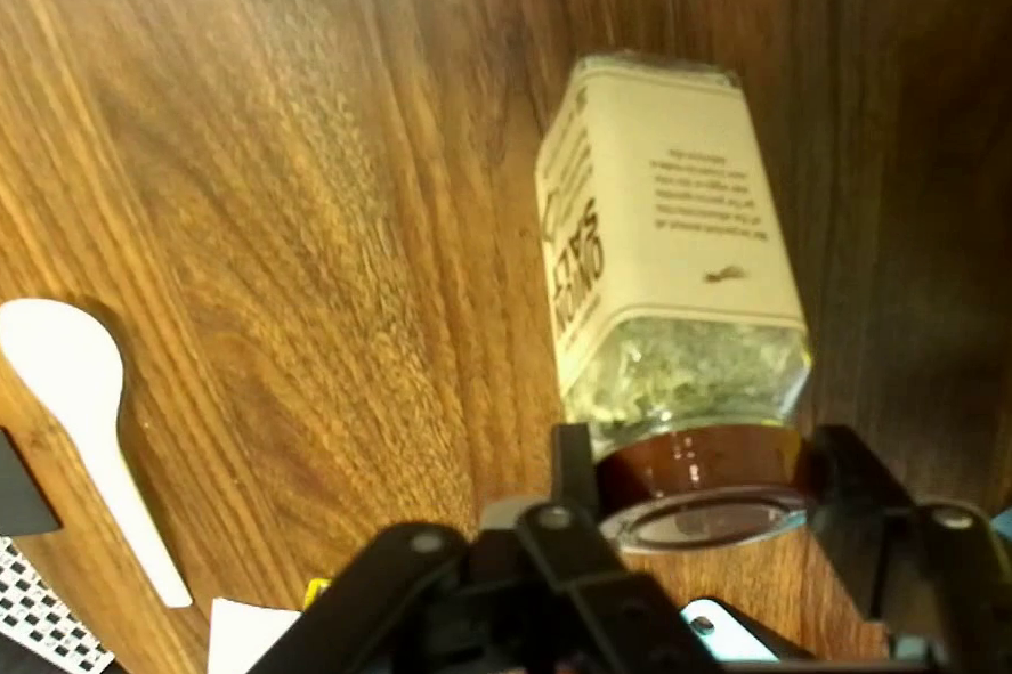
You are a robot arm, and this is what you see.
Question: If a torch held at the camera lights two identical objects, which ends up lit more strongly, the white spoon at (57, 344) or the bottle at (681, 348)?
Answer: the bottle

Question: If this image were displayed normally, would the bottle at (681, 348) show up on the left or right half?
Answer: right

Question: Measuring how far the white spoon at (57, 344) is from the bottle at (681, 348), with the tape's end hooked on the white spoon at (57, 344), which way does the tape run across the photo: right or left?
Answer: right

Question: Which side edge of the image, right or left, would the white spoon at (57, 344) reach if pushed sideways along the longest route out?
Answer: right

